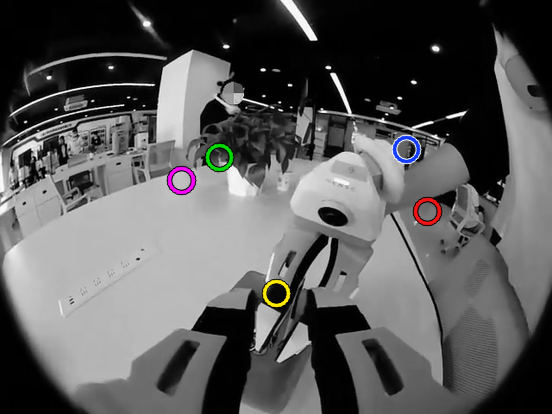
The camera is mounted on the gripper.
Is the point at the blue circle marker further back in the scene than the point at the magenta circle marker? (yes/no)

Yes

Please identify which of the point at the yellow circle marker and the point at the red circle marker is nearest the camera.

point at the yellow circle marker

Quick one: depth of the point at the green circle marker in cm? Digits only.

58.8

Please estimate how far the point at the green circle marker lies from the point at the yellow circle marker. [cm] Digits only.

54.5

